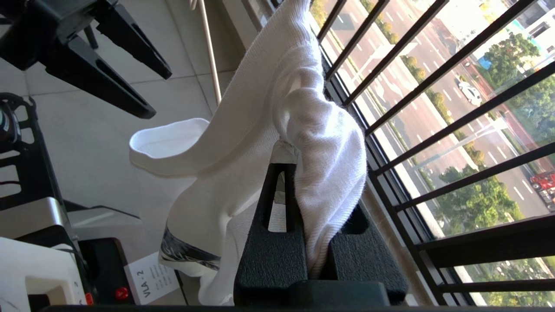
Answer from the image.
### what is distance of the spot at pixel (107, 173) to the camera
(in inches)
39.2 in

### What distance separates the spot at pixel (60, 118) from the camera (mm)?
1036 mm

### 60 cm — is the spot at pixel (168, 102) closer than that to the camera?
no

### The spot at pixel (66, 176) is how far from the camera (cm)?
94.4 cm

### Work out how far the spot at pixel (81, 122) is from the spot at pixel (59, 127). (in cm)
7.1 cm

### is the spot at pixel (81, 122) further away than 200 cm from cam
no

